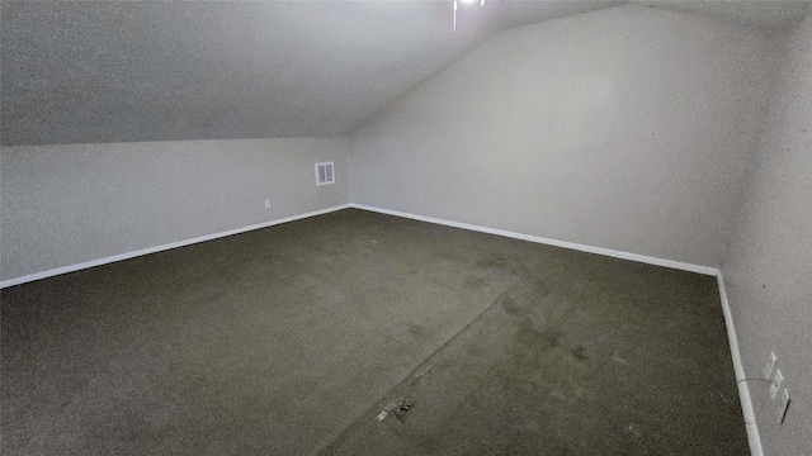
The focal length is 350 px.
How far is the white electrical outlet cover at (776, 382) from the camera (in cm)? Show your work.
Edge pixels: (781, 371), (771, 399)
Physical size ≈ 11.8 cm
Apparent size = √((781 - 771)² + (399 - 371)²) = 30 px
Depth = focal length · physical size / apparent size = 350 · 11.8 / 30 = 137.7 cm
